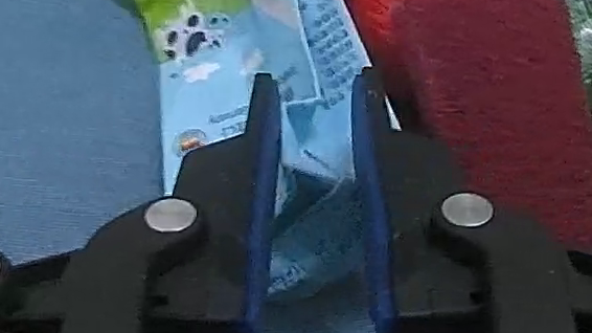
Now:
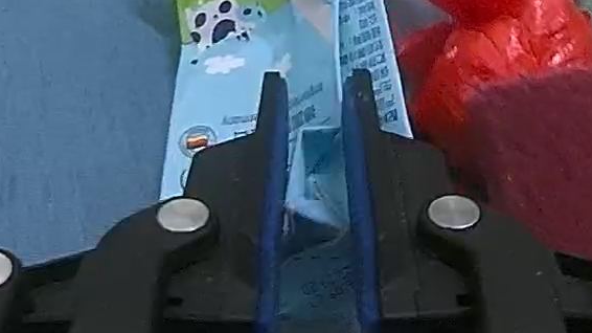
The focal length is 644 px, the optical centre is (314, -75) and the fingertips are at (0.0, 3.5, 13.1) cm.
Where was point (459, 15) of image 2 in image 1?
out of view
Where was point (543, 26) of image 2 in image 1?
out of view
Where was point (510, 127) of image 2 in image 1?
[429, 35]
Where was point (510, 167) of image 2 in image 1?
[432, 72]
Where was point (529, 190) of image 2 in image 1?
[450, 92]
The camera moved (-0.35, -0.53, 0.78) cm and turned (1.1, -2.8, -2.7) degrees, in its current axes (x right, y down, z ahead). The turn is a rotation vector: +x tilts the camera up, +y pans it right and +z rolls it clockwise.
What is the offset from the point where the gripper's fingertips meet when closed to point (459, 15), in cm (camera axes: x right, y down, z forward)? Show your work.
Match in image 1: out of view, so can't triangulate
Depth ≈ 16.8 cm
Right of the camera = (x − centre x) × depth ÷ focal length = (459 − 314) × 16.8 ÷ 644 = 3.8 cm
Down from the camera = (y − centre y) × depth ÷ focal length = (15 − (-75)) × 16.8 ÷ 644 = 2.3 cm
From the fingertips = (right, down, depth) − fingertips = (3.8, 2.3, 16.8) − (0.0, 3.5, 13.1) = (3.8, -1.2, 3.7) cm
Between the fingers? no
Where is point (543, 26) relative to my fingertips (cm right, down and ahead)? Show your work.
Match in image 1: out of view, so can't triangulate
Depth ≈ 15.5 cm
Right of the camera ≈ 5.8 cm
Down from the camera ≈ 2.6 cm
From the fingertips = (right, down, depth) − fingertips = (5.8, 2.6, 15.5) − (0.0, 3.5, 13.1) = (5.8, -0.9, 2.4) cm
Between the fingers? no
